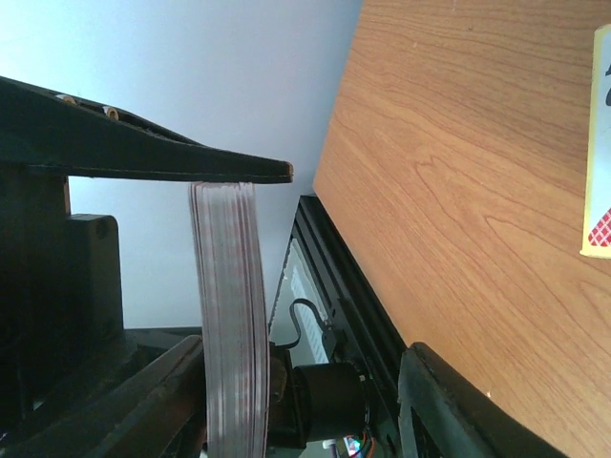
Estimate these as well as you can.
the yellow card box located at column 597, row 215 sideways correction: right by 4.4 inches
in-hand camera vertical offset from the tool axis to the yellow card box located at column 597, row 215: up by 0.5 inches
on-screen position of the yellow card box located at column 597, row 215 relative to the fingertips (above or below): above
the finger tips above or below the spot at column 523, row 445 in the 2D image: above
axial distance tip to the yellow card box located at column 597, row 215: 2.5 inches
